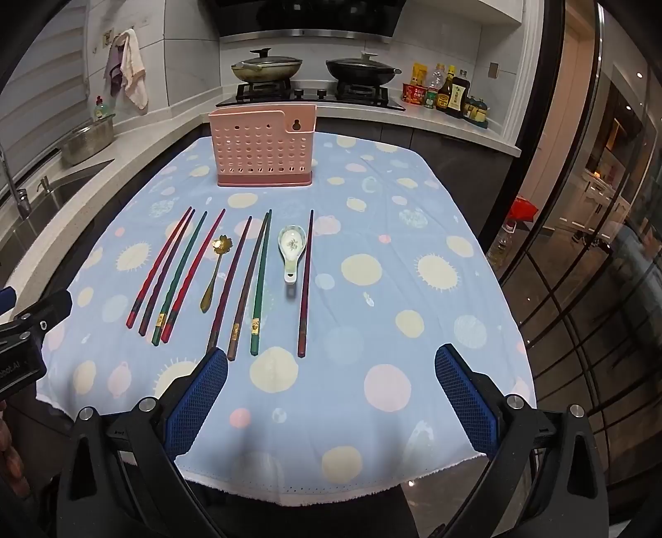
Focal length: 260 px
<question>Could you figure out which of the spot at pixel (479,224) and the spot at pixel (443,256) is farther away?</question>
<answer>spot at pixel (479,224)</answer>
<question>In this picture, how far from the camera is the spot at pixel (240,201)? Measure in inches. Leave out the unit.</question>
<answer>15.7</answer>
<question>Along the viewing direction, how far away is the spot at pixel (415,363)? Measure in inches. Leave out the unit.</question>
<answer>9.4</answer>
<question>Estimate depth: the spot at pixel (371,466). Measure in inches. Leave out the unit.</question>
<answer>6.6</answer>
